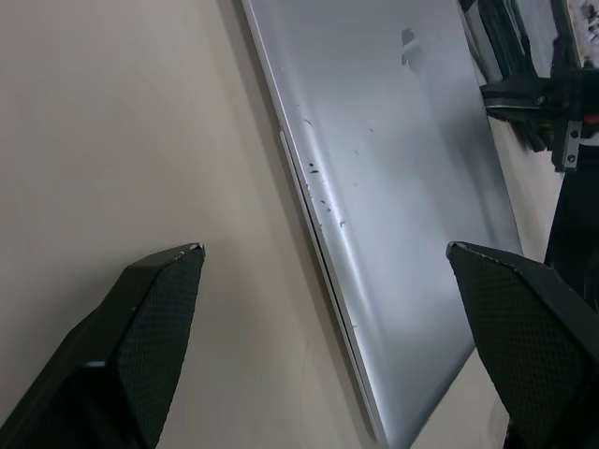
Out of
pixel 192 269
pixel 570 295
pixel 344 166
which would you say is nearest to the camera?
pixel 570 295

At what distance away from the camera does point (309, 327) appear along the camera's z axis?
0.409 feet

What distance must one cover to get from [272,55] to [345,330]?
10.2 cm

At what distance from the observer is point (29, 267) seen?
0.247ft

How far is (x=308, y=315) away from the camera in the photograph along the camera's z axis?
0.125 meters

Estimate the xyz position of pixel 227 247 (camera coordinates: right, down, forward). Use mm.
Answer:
(-21, 7, 108)

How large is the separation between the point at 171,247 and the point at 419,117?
0.484 feet

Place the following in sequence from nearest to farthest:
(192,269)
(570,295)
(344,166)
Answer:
(570,295) → (192,269) → (344,166)

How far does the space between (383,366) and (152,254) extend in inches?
3.85

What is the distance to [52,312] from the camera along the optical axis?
0.252 feet

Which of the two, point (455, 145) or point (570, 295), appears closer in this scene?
point (570, 295)

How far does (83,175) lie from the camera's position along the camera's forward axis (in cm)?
8.5

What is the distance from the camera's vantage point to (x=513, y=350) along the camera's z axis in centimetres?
7.4

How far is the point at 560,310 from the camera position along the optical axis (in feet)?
0.205

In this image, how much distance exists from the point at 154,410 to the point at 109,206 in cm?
4.8

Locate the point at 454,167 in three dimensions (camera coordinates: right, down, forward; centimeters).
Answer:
(9.3, -3.3, 21.8)

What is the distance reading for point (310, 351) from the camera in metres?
0.124

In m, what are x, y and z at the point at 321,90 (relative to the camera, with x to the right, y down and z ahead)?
(0.008, -0.048, 0.131)

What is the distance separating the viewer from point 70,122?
8.5cm

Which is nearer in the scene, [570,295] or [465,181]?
[570,295]

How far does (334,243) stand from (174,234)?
5.6cm

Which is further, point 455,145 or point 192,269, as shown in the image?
point 455,145

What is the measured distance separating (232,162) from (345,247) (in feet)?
0.165
